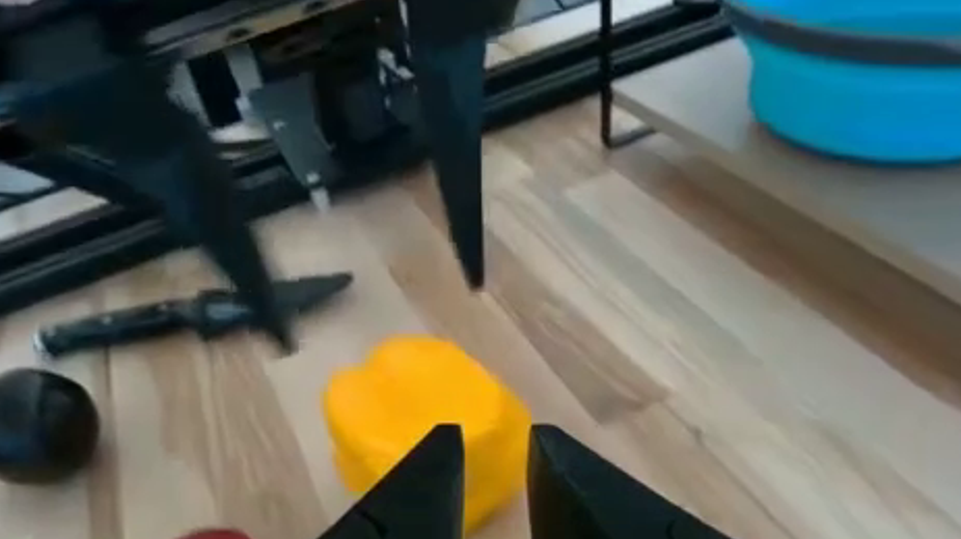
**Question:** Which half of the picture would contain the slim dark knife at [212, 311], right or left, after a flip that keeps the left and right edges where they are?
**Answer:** left

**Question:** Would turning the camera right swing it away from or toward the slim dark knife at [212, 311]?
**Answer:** away from

